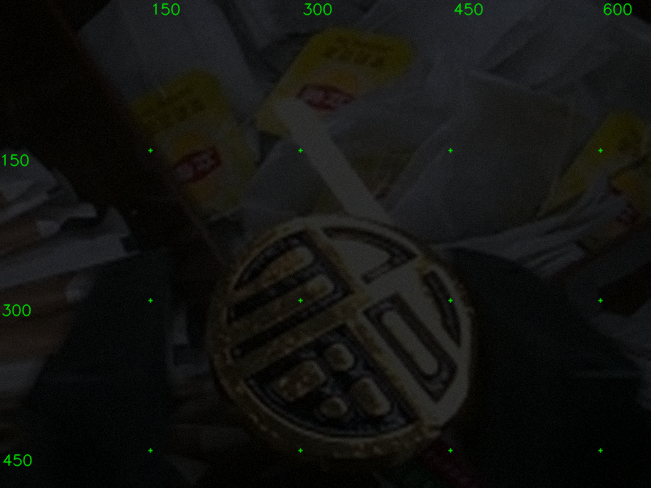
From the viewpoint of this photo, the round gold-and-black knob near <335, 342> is 81 mm away.
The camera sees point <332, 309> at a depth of 83 mm.
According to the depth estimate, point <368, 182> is 144 mm from the camera.
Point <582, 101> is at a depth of 176 mm.
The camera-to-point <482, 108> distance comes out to 150 mm.
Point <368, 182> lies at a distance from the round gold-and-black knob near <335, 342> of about 68 mm.
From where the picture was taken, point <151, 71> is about 167 mm away.
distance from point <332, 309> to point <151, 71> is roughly 105 mm
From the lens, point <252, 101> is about 165 mm away.
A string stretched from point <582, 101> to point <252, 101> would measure 77 mm.
